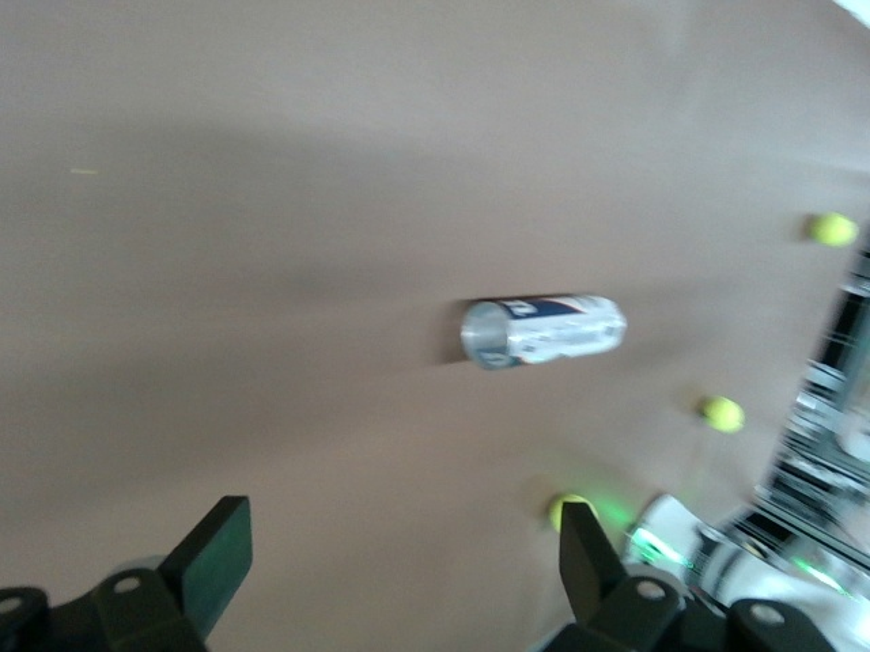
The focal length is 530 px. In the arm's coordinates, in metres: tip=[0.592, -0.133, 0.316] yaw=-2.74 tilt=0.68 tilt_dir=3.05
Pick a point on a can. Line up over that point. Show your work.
Can: pixel (506, 332)
Spot straight below the gripper: (185, 288)
Offset right in the image ≈ 0.291 m
Offset up in the image ≈ -0.094 m
Image right, in the arm's axes = (cos(yaw), sin(yaw)) = (cos(-2.74), sin(-2.74)) = (-0.920, -0.391)
Image up, in the arm's axes = (-sin(yaw), cos(yaw)) = (0.391, -0.920)
Move = offset right · image right + offset up · image up = 0.291 · (-0.920, -0.391) + (-0.094) · (0.391, -0.920) = (-0.304, -0.027) m
New position = tip + move = (0.592, -0.133) + (-0.304, -0.027) = (0.288, -0.160) m
Length of the move = √((-0.304)² + (-0.027)²) = 0.305 m
Lined up before the move (within 0.02 m)? 0.305 ≥ 0.02, so no
